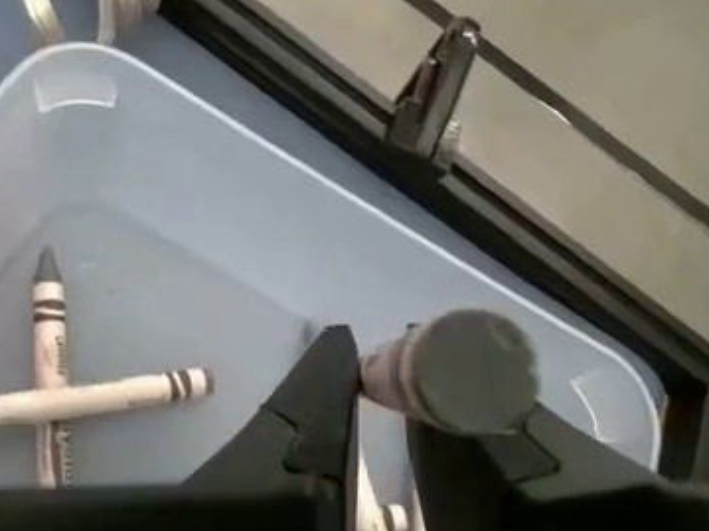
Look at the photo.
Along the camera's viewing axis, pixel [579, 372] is 18.5 centimetres out.
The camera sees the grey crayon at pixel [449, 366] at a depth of 6.6 centimetres.
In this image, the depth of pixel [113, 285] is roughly 19.3 centimetres.
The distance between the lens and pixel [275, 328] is 20.8 centimetres.
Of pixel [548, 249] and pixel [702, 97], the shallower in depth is pixel [548, 249].
